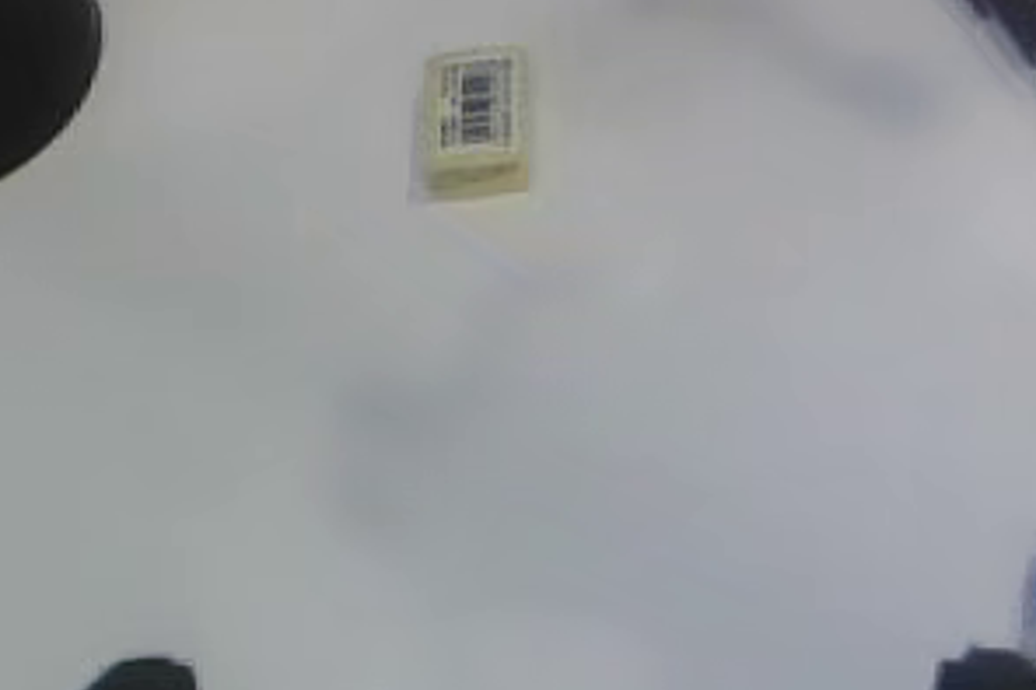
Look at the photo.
will need to grip the small yellow eraser near (477, 89), how wide is it
Tell me briefly.
About 1 inch.
the depth at the small yellow eraser near (477, 89)? Tell me briefly.
Its depth is about 15 inches.
